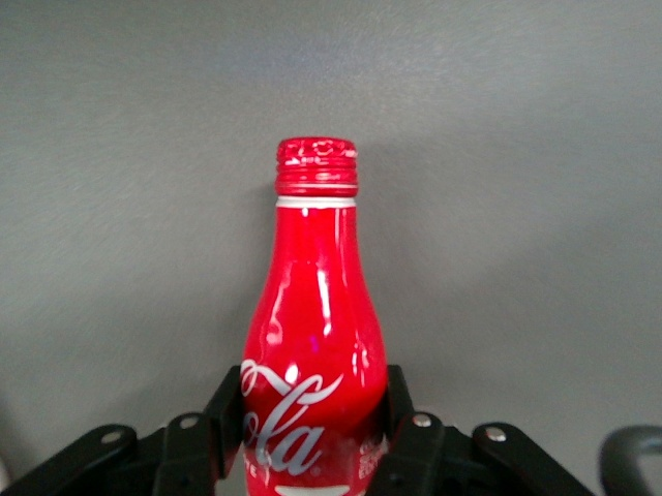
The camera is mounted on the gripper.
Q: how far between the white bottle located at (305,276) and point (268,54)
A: I can't tell, because I don't see any white bottle.
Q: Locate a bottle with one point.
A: (312,331)
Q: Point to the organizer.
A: I can't spot any organizer.
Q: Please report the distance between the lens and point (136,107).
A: approximately 6.7 inches
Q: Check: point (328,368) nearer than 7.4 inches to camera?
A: yes
